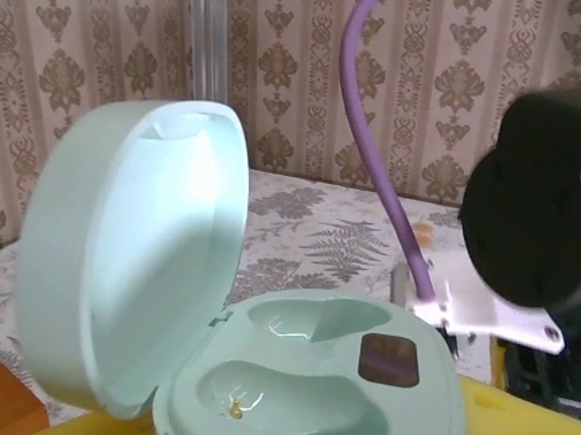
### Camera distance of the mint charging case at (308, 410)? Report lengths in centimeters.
6.9

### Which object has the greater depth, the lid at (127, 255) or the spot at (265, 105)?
spot at (265, 105)

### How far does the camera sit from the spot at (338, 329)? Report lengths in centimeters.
8.9

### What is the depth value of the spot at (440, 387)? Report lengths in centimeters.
6.9

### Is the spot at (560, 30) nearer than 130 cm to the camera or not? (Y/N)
Y

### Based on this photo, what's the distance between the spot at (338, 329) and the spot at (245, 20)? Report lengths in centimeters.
81.1

